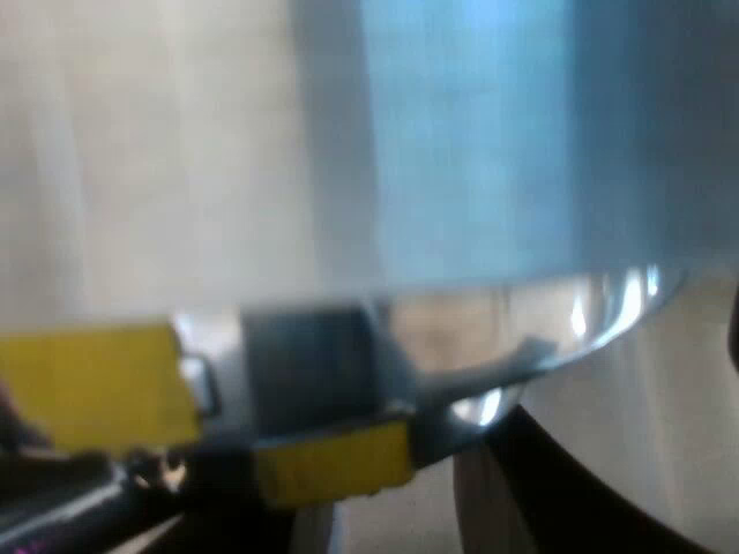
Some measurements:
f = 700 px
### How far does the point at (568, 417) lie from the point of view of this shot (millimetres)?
It's about 425 mm away.

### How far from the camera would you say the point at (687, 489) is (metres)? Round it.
Looks like 0.39 m.

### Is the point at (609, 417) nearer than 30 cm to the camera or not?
no

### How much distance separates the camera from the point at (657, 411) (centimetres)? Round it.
Looks like 42 cm.

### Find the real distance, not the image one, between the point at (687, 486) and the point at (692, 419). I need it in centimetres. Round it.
Straight line: 4 cm.

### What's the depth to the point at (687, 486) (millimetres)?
It's about 390 mm away.

